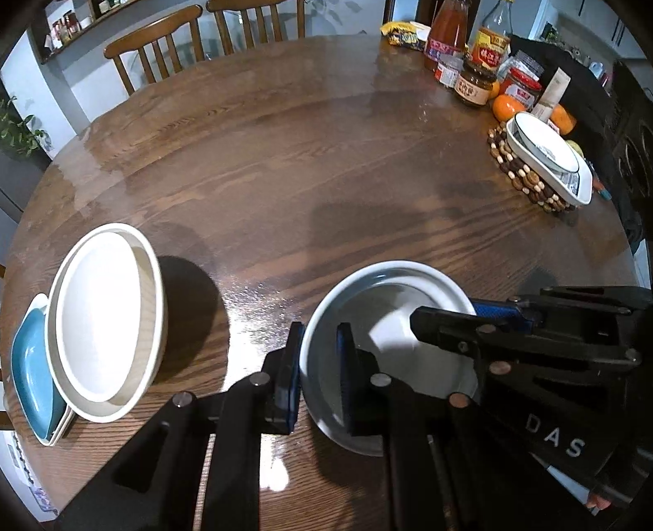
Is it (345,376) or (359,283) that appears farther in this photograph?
(359,283)

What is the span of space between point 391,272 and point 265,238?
12.2 cm

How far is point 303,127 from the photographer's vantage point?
0.851 feet

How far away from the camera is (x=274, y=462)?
133 millimetres

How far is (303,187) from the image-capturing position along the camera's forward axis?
0.732 ft

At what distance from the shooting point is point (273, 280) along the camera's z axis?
0.188 meters

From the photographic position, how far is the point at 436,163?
244 mm

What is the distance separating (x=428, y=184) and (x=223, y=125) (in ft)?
0.826

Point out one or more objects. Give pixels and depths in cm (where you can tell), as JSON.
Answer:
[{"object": "cream bowl", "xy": [108, 319]}, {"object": "grey-blue bowl", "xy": [387, 322], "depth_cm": 13.6}, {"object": "teal dish", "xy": [34, 376]}, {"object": "beaded trivet", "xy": [520, 172], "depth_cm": 22.6}, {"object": "round wooden table", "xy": [283, 160], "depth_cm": 23.7}, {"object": "white blue-rimmed dish", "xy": [550, 157]}]

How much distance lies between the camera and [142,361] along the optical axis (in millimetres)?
105

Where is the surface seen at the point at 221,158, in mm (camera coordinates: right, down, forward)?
(-112, -114, 240)

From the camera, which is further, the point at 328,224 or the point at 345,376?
the point at 328,224

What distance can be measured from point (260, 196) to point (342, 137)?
0.114m

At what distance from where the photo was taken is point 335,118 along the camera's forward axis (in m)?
0.269

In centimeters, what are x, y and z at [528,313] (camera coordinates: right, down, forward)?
(9.6, 2.3, 9.2)

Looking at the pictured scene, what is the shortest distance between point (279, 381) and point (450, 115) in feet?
1.263

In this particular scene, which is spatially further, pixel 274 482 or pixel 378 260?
pixel 378 260

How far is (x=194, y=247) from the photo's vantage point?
0.646 feet
